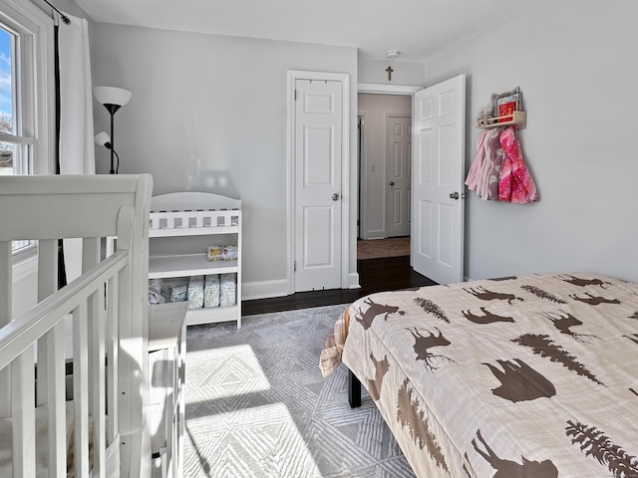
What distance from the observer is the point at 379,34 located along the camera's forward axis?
336 cm

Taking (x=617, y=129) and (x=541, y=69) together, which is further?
(x=541, y=69)

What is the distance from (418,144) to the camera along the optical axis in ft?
14.1

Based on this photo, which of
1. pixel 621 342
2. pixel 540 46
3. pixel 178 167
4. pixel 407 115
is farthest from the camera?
pixel 407 115

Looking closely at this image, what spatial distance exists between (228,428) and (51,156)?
1.89 metres

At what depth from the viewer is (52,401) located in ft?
2.08

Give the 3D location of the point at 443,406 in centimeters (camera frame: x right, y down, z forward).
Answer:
(35, 48, 111)

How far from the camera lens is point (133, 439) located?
3.28ft

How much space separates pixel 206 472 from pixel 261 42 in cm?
327

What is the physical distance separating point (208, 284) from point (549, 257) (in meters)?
2.54

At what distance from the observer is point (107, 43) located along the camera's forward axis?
313 cm

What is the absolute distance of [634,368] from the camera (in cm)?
120

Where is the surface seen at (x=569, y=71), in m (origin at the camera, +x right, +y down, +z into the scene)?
(1.66, -1.11, 2.58)

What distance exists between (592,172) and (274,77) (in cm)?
259

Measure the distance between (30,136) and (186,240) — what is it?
1437mm

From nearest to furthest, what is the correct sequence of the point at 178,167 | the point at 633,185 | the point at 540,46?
1. the point at 633,185
2. the point at 540,46
3. the point at 178,167

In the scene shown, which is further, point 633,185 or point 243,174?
point 243,174

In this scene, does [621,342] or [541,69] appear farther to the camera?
[541,69]

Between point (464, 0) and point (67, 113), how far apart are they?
271 cm

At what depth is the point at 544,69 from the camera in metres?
2.77

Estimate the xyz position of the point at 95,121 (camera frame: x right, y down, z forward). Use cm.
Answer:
(-180, -94, 314)

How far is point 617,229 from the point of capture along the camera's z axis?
2.33m

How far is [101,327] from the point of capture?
2.69 ft
